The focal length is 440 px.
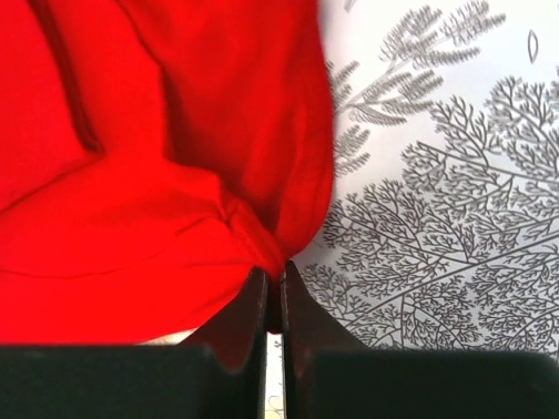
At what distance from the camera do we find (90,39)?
16.7 centimetres

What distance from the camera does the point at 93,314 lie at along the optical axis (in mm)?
208

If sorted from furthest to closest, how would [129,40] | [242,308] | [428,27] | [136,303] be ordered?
[136,303] → [129,40] → [428,27] → [242,308]

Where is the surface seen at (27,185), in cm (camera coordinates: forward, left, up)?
(19.7, 11.5, 1.1)

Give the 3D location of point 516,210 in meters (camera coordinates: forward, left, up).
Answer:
(0.132, -0.072, 0.000)

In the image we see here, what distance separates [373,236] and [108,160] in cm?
11.1

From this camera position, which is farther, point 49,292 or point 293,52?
point 49,292

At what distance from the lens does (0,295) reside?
0.23m

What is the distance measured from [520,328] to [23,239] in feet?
0.71

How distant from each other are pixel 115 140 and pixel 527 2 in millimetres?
147

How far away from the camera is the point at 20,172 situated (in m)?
0.20

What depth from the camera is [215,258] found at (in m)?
0.17

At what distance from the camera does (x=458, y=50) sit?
12.5 cm

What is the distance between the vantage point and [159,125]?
6.42 inches

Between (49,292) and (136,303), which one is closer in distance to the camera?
(136,303)

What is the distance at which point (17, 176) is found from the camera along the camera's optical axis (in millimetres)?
198

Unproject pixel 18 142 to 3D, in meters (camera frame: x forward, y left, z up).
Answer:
(0.193, 0.116, 0.030)

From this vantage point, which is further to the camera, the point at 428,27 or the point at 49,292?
the point at 49,292

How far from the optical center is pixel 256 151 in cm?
15.2

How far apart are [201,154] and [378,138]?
0.215ft

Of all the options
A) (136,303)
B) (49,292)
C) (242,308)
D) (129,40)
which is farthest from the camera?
(49,292)

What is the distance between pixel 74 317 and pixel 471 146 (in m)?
0.19

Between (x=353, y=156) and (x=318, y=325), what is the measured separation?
72mm
